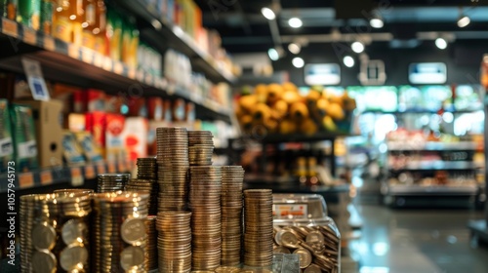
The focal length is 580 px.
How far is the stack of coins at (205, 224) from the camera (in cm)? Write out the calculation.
Edge pixels: (205, 165), (205, 271)
Physical size ≈ 8.1 cm
Size in the image = 271 - 165 = 106 px
Depth = focal length · physical size / size in the image = 580 · 8.1 / 106 = 44.3 cm
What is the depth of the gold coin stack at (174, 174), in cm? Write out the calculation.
Edge pixels: (172, 127), (174, 210)
Physical size ≈ 6.6 cm
Size in the image = √((174 - 172)² + (210 - 127)²) = 83 px
Depth = focal length · physical size / size in the image = 580 · 6.6 / 83 = 46.1 cm
